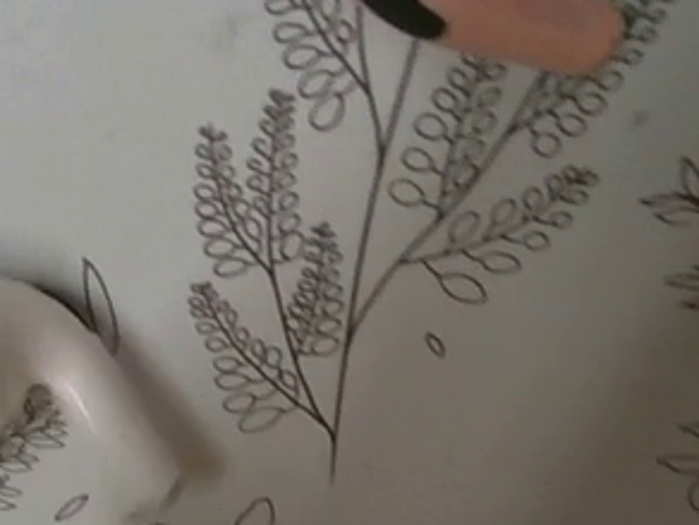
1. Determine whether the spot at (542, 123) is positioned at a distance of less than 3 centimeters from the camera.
No.
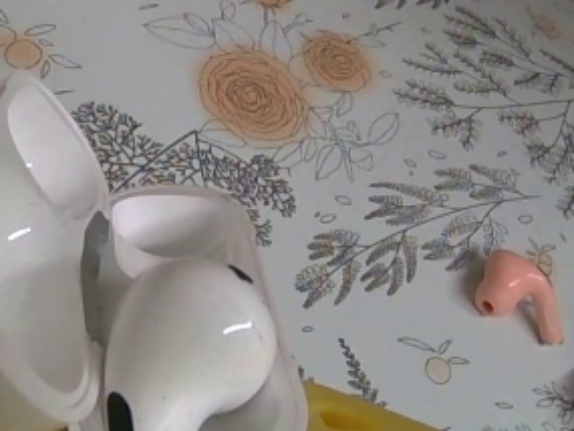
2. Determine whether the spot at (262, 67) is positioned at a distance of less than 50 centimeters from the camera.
Yes.
